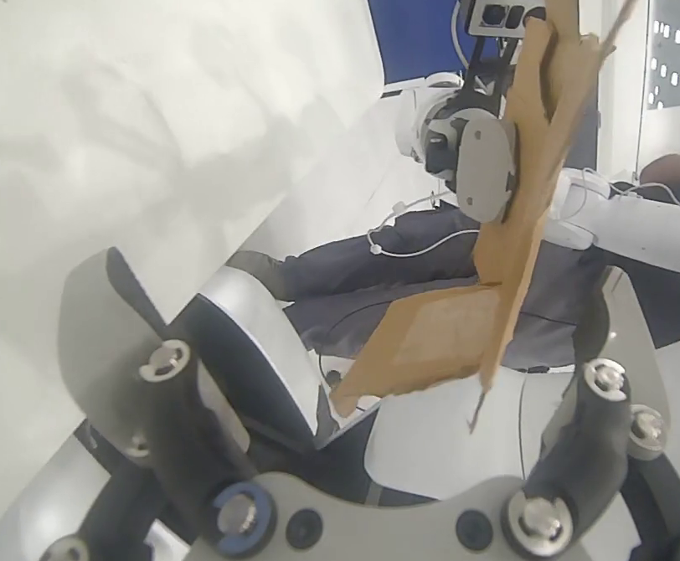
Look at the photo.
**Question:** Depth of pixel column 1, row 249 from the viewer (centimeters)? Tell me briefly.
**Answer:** From the lens, pixel column 1, row 249 is about 20.2cm away.

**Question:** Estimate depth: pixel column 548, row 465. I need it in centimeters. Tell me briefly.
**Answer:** Pixel column 548, row 465 lies at roughly 6.6cm from the camera.

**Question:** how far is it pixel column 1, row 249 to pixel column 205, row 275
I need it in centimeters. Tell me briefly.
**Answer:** Straight-line distance, pixel column 1, row 249 to pixel column 205, row 275: 13.1cm.

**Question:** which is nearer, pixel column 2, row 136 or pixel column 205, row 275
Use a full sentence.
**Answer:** The nearer to the camera, of pixel column 2, row 136 and pixel column 205, row 275, is pixel column 2, row 136.

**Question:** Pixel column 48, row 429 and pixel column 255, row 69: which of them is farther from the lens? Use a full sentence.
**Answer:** In this photo, of pixel column 48, row 429 and pixel column 255, row 69, the more distant one is pixel column 255, row 69.

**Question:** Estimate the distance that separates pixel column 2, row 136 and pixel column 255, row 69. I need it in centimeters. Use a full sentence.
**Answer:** Pixel column 255, row 69 lies at a distance from pixel column 2, row 136 of about 22.9cm.

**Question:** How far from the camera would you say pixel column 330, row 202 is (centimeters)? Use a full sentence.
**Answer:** From the viewpoint of this photo, pixel column 330, row 202 is 185.0cm away.

